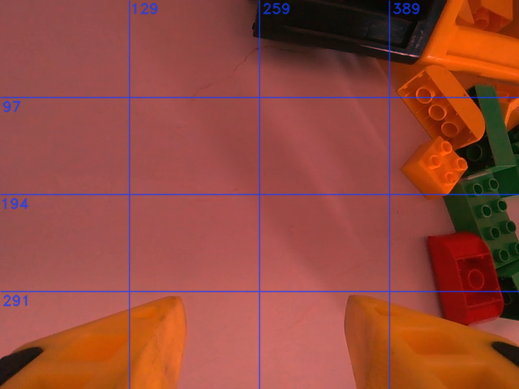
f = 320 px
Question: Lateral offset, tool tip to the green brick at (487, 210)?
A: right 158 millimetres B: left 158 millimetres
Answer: A

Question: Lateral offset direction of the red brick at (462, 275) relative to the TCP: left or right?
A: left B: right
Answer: B

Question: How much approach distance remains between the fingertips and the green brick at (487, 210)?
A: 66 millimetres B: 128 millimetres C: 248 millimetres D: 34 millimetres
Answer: B

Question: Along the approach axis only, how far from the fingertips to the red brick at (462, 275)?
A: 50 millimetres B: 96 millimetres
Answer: B

